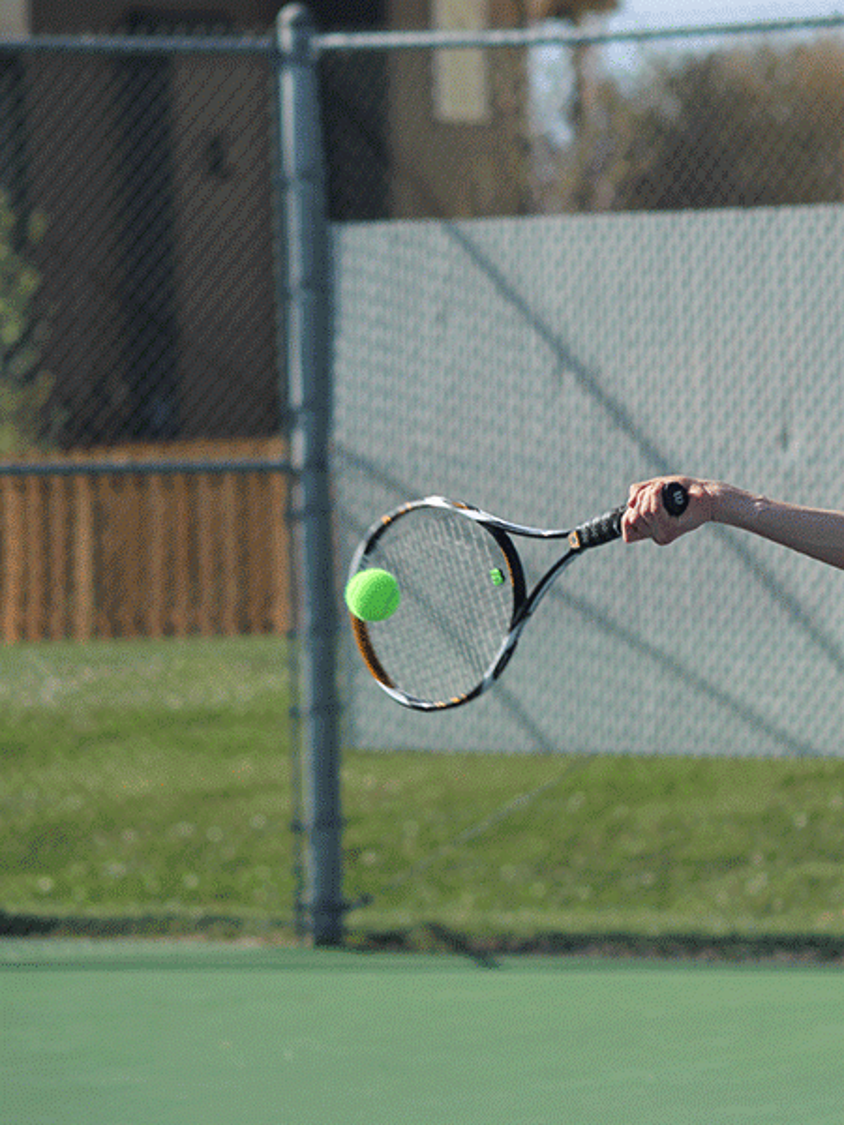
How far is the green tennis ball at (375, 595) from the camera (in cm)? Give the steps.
Edge pixels: (344, 595), (400, 595)
Real size ≈ 11.4 cm
Size in the image = 400 - 344 = 56 px
Focal length ≈ 3900 px
Depth = focal length * real size / size in the image = 3900 * 11.4 / 56 = 793.9 cm
